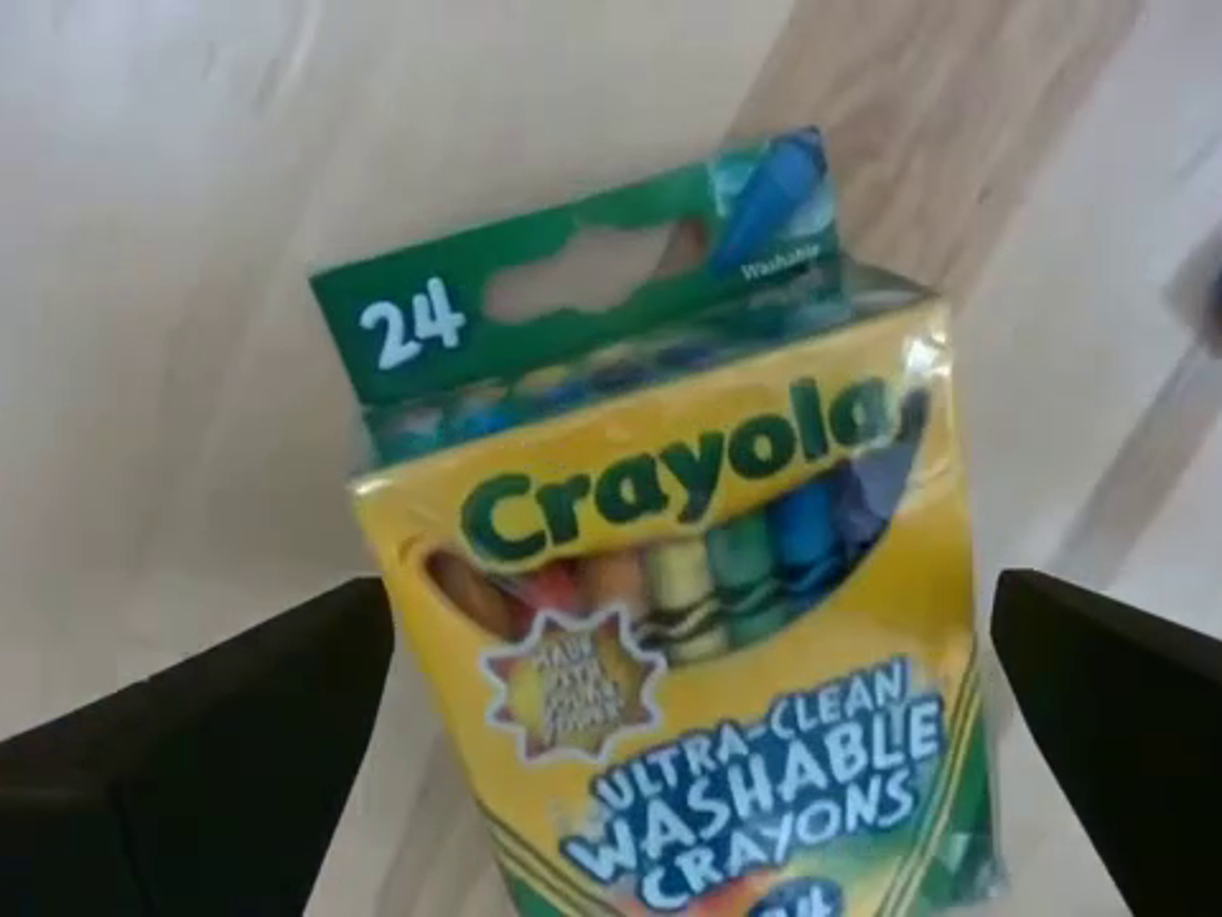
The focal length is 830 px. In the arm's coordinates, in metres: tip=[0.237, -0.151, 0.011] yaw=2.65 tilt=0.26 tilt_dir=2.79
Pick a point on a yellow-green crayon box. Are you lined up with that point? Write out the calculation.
Yellow-green crayon box: pixel (660, 492)
Going straight down, the gripper lands at: (690, 611)
Error right in the picture ≈ -0.009 m
Error up in the picture ≈ 0.023 m
Picture right, in the arm's axes = (cos(yaw), sin(yaw)) = (cos(2.65), sin(2.65)) = (-0.882, 0.472)
Picture up, in the arm's axes = (-sin(yaw), cos(yaw)) = (-0.472, -0.882)
Move = error right × picture right + error up × picture up = -0.009 × (-0.882, 0.472) + 0.023 × (-0.472, -0.882) = (-0.003, -0.025) m
Target = tip + move = (0.237, -0.151) + (-0.003, -0.025) = (0.234, -0.176) m
Distance to move = √((-0.003)² + (-0.025)²) = 0.025 m
Lined up (within 0.02 m)? 0.025 ≥ 0.02, so no
